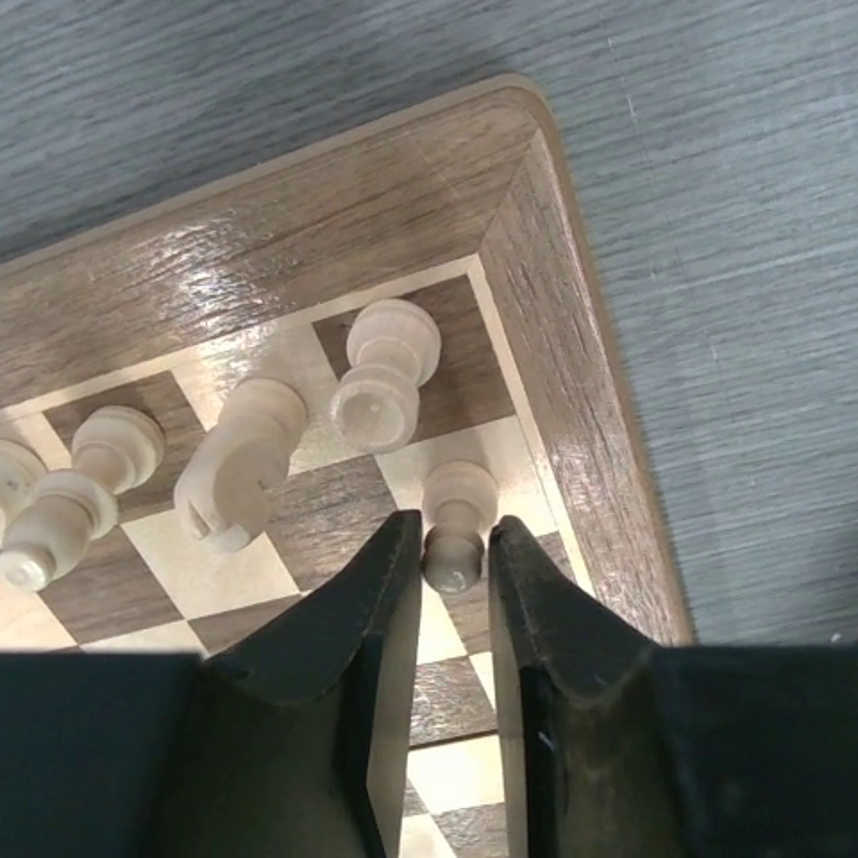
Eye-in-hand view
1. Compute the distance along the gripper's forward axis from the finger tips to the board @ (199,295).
1.2 inches from the fingertips.
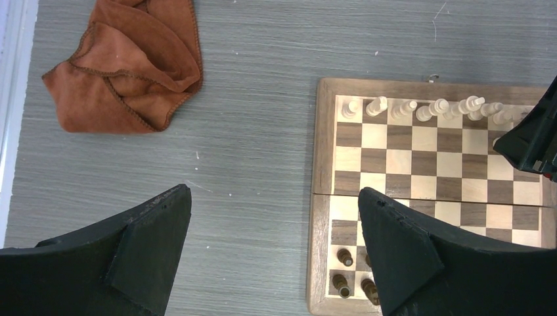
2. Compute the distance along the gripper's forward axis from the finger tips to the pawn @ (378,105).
6.6 inches from the fingertips.
